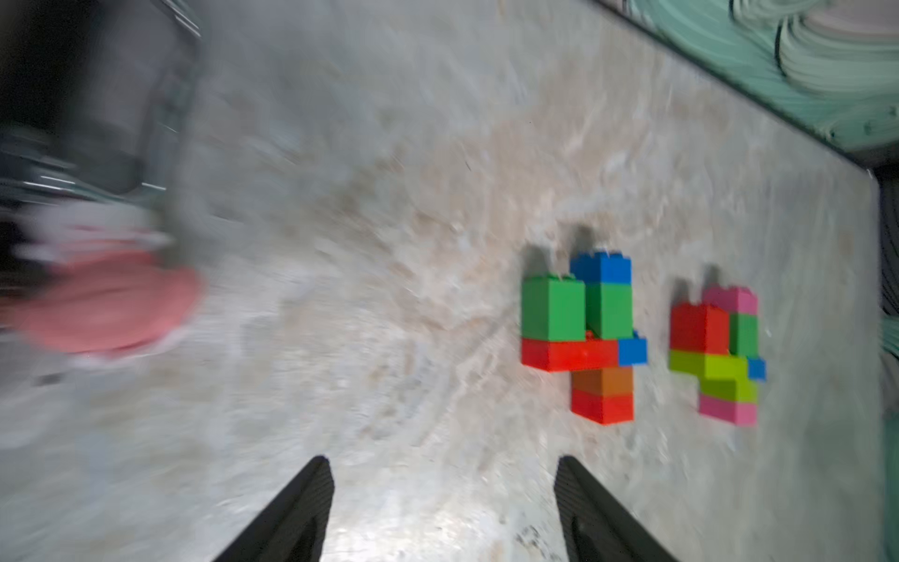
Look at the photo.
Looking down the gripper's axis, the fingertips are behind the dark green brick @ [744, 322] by 19cm.
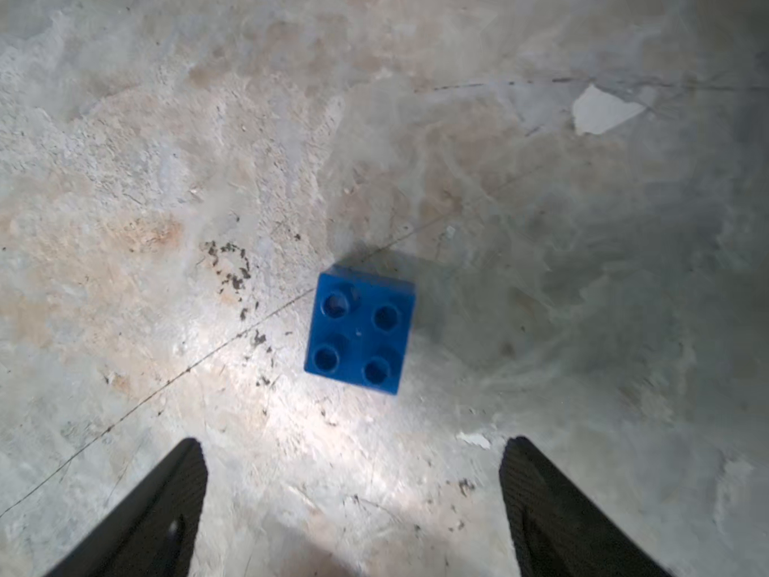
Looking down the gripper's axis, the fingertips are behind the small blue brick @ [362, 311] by 4cm.
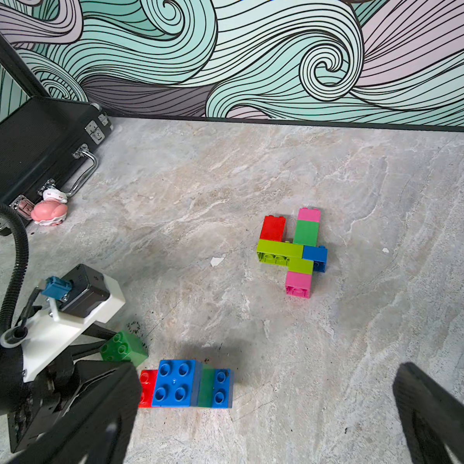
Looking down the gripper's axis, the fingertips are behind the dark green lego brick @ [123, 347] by 16cm.
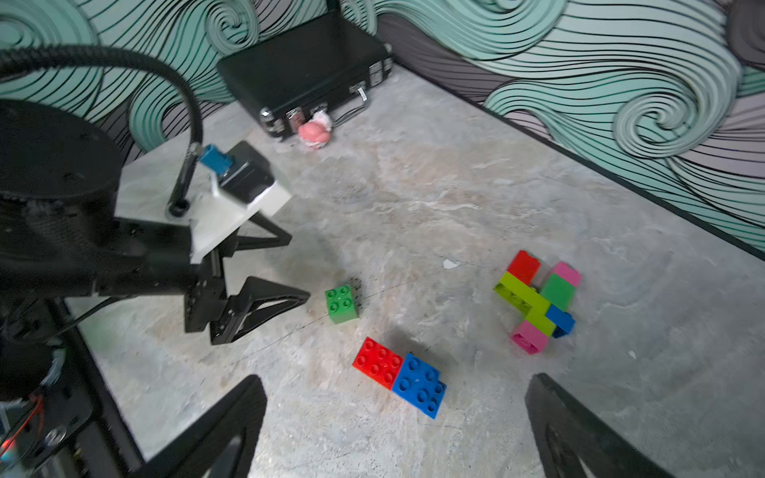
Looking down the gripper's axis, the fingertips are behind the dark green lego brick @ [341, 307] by 20cm.
